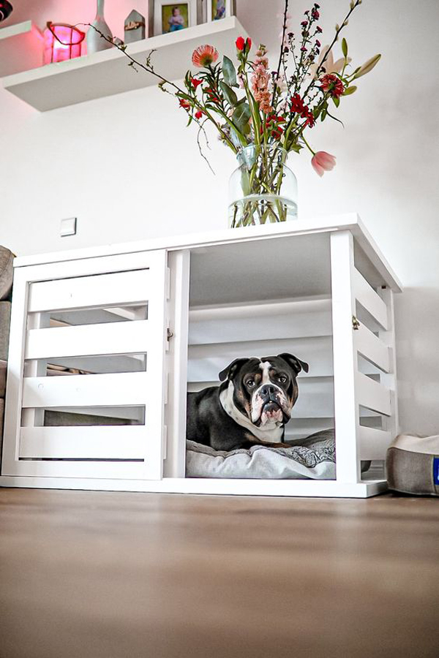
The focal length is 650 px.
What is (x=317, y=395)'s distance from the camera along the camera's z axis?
1926 mm

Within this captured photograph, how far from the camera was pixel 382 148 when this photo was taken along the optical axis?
2.03m

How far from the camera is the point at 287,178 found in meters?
1.68

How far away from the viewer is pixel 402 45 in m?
2.06

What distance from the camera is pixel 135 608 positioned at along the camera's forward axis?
1.04 feet

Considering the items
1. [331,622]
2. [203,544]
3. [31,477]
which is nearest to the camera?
[331,622]

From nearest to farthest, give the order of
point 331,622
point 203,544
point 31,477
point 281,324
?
1. point 331,622
2. point 203,544
3. point 31,477
4. point 281,324

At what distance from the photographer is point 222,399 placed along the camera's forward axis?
5.55 feet

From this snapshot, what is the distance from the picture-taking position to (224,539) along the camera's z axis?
612 millimetres

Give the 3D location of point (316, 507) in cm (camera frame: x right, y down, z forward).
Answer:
(15, 27, 99)

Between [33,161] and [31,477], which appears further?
[33,161]

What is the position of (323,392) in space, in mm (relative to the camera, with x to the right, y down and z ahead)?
(306, 186, 1921)

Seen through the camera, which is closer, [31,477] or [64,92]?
[31,477]

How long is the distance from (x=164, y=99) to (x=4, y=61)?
0.76 m

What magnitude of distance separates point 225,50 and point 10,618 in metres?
2.19

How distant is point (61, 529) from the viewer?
676 mm

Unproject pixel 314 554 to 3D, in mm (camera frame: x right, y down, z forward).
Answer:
(74, 176, 511)

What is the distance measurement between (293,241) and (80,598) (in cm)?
118

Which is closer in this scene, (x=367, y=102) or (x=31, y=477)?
(x=31, y=477)

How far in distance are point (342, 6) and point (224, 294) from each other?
1.07 m

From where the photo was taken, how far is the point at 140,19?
2320 mm

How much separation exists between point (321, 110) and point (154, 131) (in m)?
0.84

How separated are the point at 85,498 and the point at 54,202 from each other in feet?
5.34
